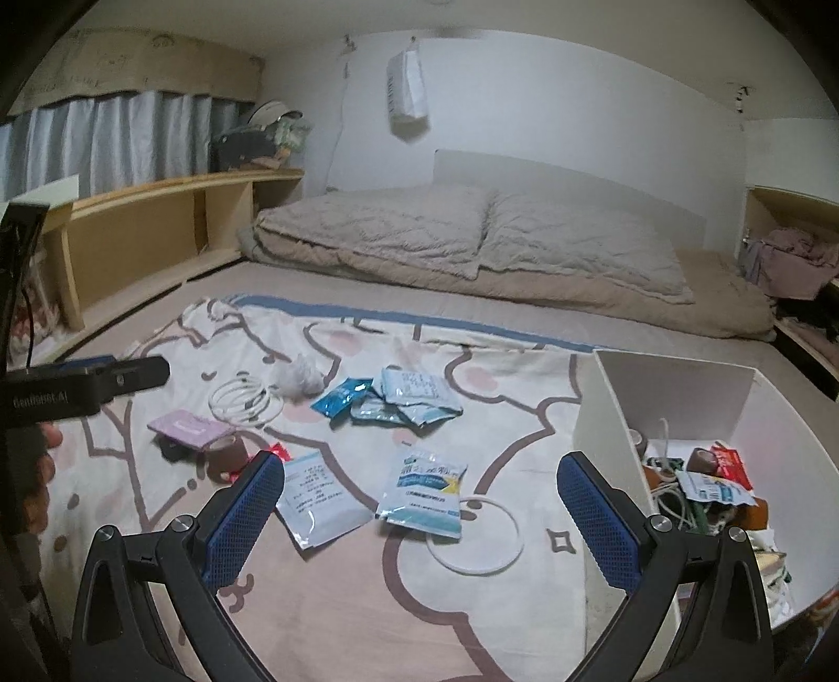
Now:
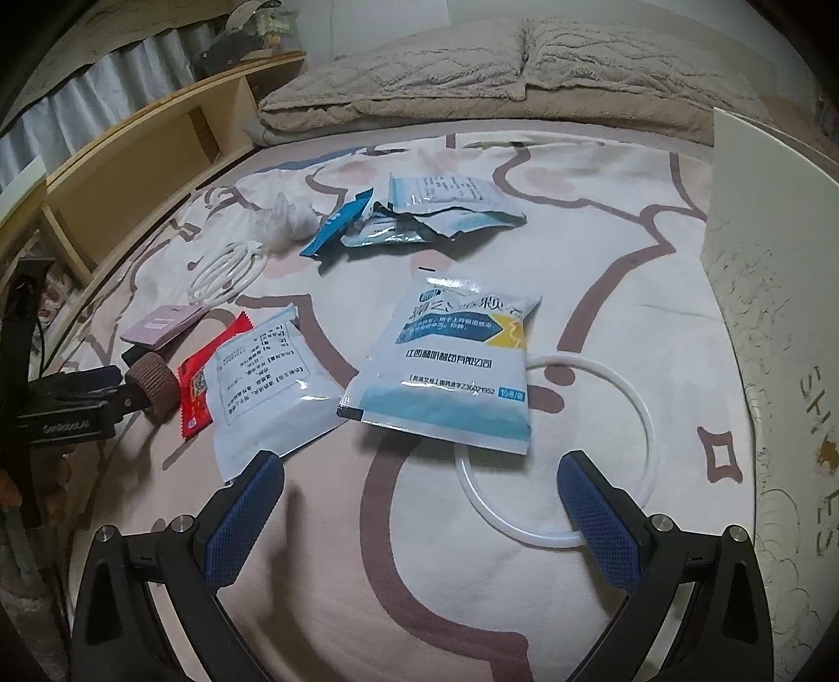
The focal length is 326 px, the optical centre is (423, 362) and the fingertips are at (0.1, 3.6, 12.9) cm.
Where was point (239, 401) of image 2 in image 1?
[306, 506]
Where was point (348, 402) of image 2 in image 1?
[379, 513]
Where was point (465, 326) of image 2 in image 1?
[432, 482]
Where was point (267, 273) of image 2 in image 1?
[286, 414]
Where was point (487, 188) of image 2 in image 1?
[440, 385]
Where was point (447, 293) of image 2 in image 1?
[419, 461]
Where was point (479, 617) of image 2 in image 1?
[444, 605]
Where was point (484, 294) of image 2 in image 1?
[438, 463]
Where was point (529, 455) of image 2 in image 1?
[461, 538]
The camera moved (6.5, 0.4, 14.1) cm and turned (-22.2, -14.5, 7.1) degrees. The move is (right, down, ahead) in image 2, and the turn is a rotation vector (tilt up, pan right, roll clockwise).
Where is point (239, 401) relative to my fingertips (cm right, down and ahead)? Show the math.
In image 1: (306, 506)
Lens distortion: significant, but it mostly cancels in the depth
Corrected for the turn = (306, 506) rotated by (22.2, 14.5, -7.1) degrees = (409, 374)
Shift in x = 409 - 239 = 170 px
Pixels from centre = 409 - 423 = -14 px
Depth = (focal length · move right - pixels from centre · move ahead) / shift = (326 · 6.5 - (-14) · 14.1) / 170 = (2119 - (-197.4)) / 170 = 2316.4 / 170 = 13.6 cm
Right of the camera ≈ -8.7 cm
Down from the camera ≈ 1.8 cm
Offset = (right, down, depth) - fingertips = (-8.7, 1.8, 13.6) - (0.1, 3.6, 12.9) = (-8.8, -1.8, 0.7) cm
Between the fingers? no
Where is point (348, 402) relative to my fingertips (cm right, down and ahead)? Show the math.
In image 1: (379, 513)
Lens distortion: small
Corrected for the turn = (379, 513) rotated by (22.2, 14.5, -7.1) degrees = (473, 376)
Shift in x = 473 - 348 = 125 px
Pixels from centre = 473 - 423 = 50 px
Depth = (focal length · move right - pixels from centre · move ahead) / shift = (326 · 6.5 - 50 · 14.1) / 125 = (2119 - 705) / 125 = 1414 / 125 = 11.3 cm
Right of the camera = (x - centre x) · depth / focal length = (348 - 423) · 11.3 / 326 = -2.6 cm
Down from the camera = (y - centre y) · depth / focal length = (402 - 362) · 11.3 / 326 = 1.4 cm
Offset = (right, down, depth) - fingertips = (-2.6, 1.4, 11.3) - (0.1, 3.6, 12.9) = (-2.7, -2.2, -1.6) cm
Between the fingers? no
